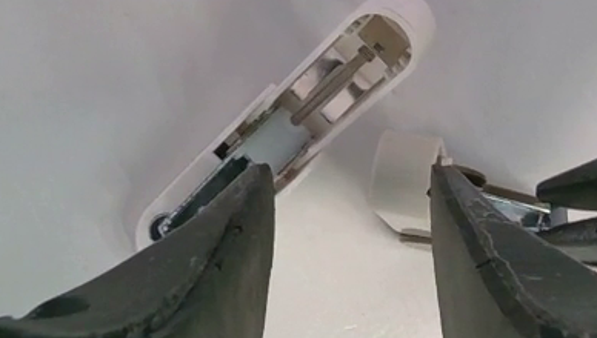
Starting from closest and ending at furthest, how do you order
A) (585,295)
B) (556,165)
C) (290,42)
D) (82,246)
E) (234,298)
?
(585,295)
(234,298)
(82,246)
(290,42)
(556,165)

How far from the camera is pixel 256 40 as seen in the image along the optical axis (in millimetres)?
227

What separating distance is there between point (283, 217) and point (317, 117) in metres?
0.039

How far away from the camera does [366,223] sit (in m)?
0.230

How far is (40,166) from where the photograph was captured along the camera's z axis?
0.677 ft

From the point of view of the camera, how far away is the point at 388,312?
0.748 ft

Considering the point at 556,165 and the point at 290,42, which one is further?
the point at 556,165

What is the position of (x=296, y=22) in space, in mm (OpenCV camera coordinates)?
(-1, -52, 231)

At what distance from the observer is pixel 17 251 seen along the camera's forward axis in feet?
0.665

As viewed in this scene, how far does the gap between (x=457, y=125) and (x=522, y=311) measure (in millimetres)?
177

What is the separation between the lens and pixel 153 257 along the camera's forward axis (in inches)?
3.85

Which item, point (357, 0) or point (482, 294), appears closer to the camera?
point (482, 294)

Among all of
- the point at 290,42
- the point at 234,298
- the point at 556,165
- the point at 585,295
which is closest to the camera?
the point at 585,295

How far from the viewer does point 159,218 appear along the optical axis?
0.206 m

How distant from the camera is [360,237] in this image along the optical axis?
0.228 m

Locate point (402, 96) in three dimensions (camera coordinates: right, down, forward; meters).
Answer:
(0.038, -0.027, 0.238)

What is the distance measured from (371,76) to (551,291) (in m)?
0.108

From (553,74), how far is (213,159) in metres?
0.140

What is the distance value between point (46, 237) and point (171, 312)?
0.466 feet

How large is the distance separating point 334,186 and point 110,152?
73mm

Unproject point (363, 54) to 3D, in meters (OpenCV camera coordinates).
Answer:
(0.018, -0.031, 0.175)

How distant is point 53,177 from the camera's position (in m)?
0.207
